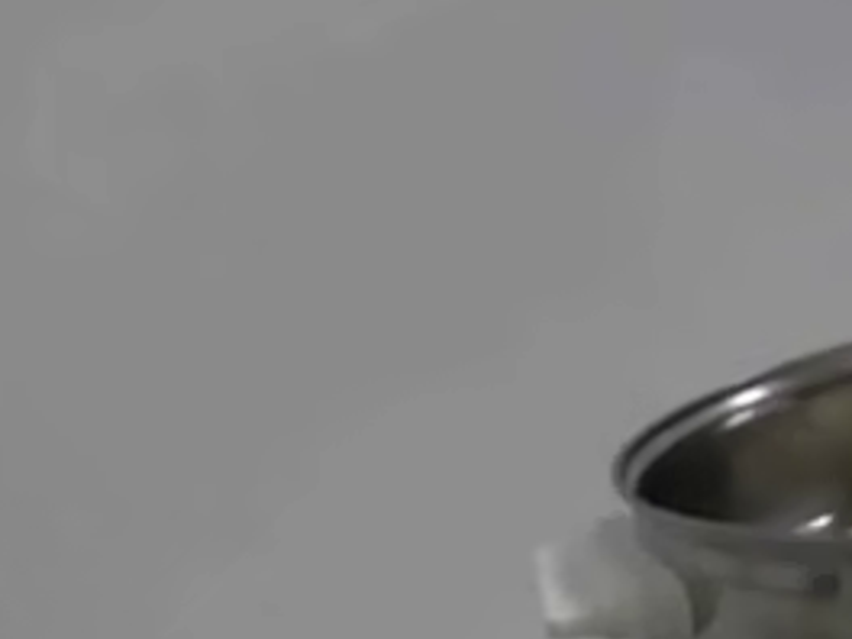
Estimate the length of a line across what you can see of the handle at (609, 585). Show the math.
Physical size ≈ 4.7 cm
Opposite edges: (539, 597), (673, 575)
Apparent size = sqrt((673 - 539)^2 + (597 - 575)^2) = 136 px
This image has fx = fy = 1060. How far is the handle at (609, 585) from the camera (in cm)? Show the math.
Depth = focal length * physical size / apparent size = 1060 * 4.7 / 136 = 36.6 cm
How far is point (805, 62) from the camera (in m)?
0.62
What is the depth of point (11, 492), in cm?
70.0
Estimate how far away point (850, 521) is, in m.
0.46
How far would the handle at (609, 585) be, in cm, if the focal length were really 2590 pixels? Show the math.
Depth = focal length * physical size / apparent size = 2590 * 4.7 / 136 = 89.5 cm
